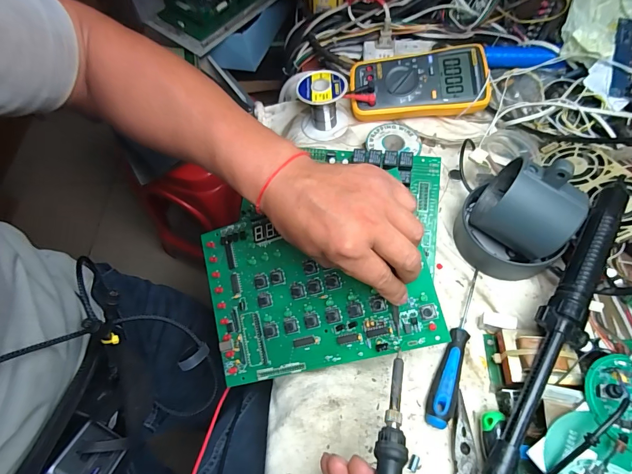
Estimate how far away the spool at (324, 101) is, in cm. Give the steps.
Edge pixels: (321, 70), (321, 141)
True span across the view: about 9.8 cm
Apparent span = 141 - 70 = 71 px
Focal length: about 350 px
Distance = focal length * true span / apparent span = 350 * 9.8 / 71 = 48.3 cm
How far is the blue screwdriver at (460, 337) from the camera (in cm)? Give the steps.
Edge pixels: (475, 269), (441, 428)
True span across the view: about 15.9 cm
Apparent span = sqrt((475 - 441)^2 + (428 - 269)^2) = 163 px
Distance = focal length * true span / apparent span = 350 * 15.9 / 163 = 34.1 cm
